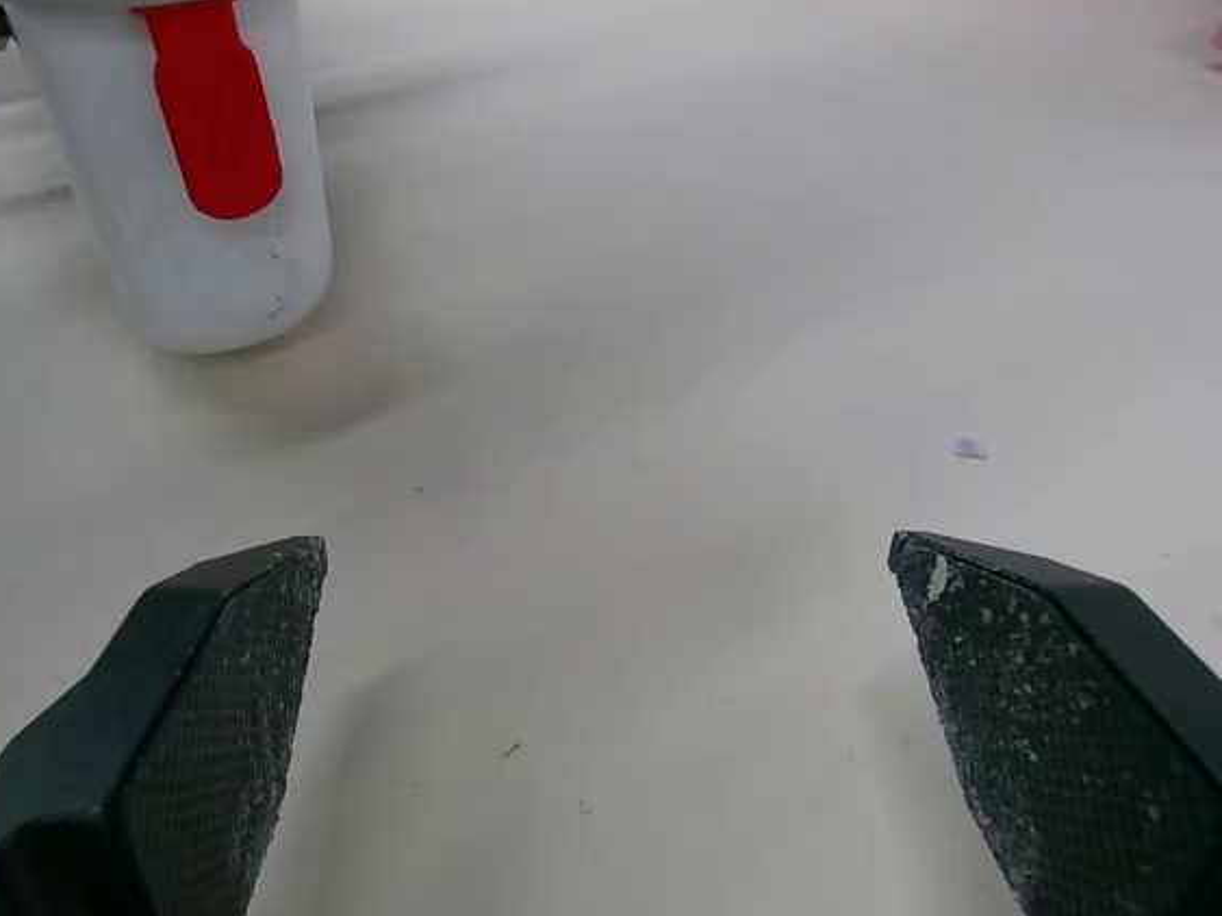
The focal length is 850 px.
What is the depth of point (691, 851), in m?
0.109
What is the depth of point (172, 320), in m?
0.179
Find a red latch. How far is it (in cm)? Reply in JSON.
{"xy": [213, 100], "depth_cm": 15.2}
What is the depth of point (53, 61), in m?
0.146
